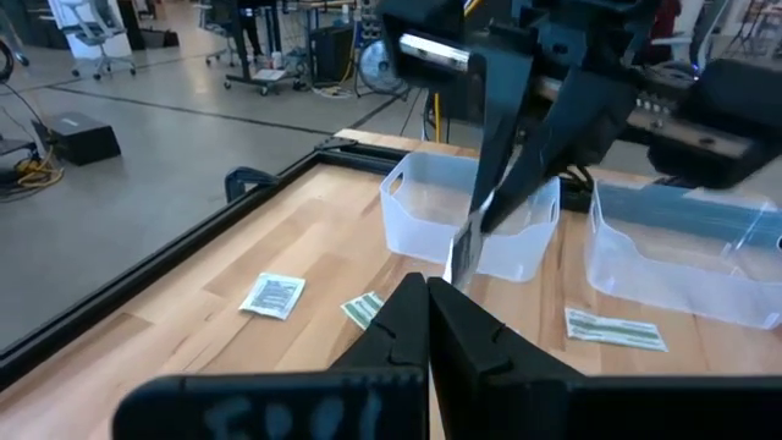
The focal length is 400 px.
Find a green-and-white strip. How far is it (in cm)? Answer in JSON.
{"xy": [609, 330], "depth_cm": 38.0}
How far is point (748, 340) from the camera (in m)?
0.374
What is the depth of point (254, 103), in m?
3.836
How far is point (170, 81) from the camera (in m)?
4.369
